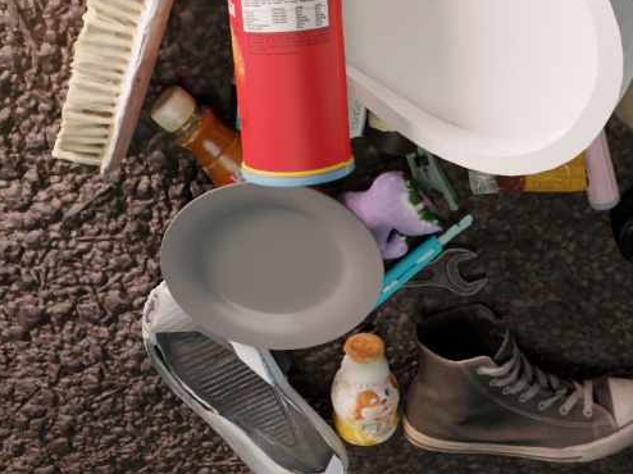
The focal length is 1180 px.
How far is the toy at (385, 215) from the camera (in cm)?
96.4
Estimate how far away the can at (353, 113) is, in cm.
89.6
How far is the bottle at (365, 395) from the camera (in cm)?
107.4
